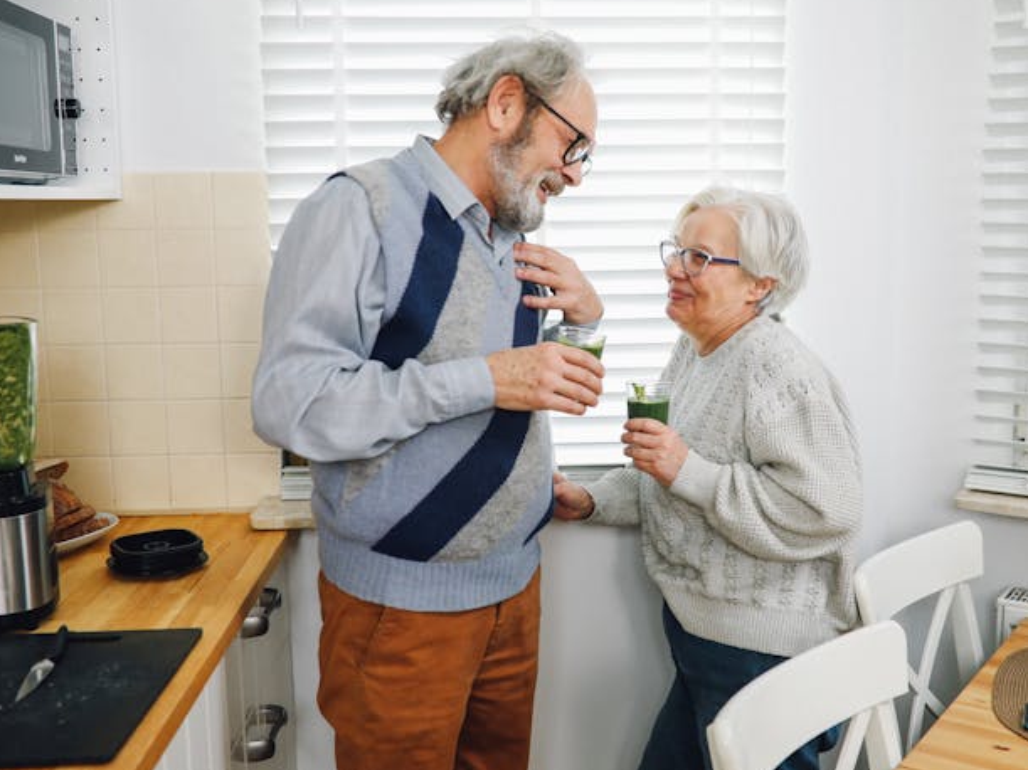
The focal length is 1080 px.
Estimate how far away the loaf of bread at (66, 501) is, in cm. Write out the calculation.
Edges: (54, 460), (78, 536)
True span parallel to the image plane ~ 15.1 cm
Span in pixels = sqrt((78 - 54)**2 + (536 - 460)**2) = 80 px
Distance = focal length * true span / span in pixels = 1080 * 15.1 / 80 = 203.8 cm
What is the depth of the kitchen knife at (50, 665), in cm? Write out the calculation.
Edges: (12, 701), (117, 632)
True span parallel to the image plane ~ 17.1 cm
Span in pixels = sqrt((117 - 12)**2 + (701 - 632)**2) = 126 px
Distance = focal length * true span / span in pixels = 1080 * 17.1 / 126 = 146.6 cm
